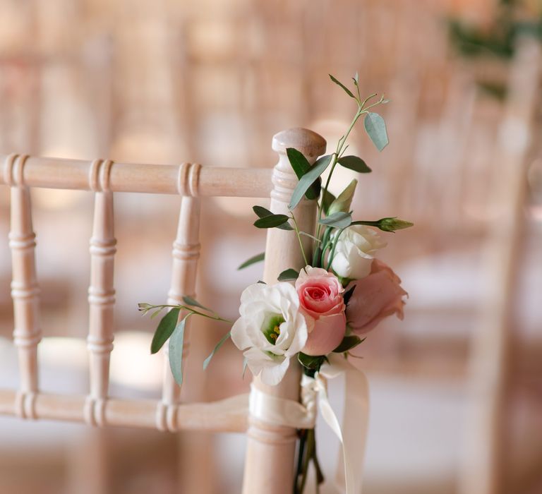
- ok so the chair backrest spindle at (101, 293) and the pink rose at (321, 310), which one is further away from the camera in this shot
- The chair backrest spindle is the more distant one.
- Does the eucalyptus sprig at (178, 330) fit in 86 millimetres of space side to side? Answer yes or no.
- Yes.
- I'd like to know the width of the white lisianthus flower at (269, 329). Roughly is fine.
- It measures about 53 millimetres.
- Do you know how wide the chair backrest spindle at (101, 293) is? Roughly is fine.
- Close to 21 millimetres.
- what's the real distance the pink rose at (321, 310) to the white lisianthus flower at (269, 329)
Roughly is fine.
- About 39 millimetres apart.
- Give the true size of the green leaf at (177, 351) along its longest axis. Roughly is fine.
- Somewhere around 50 millimetres.
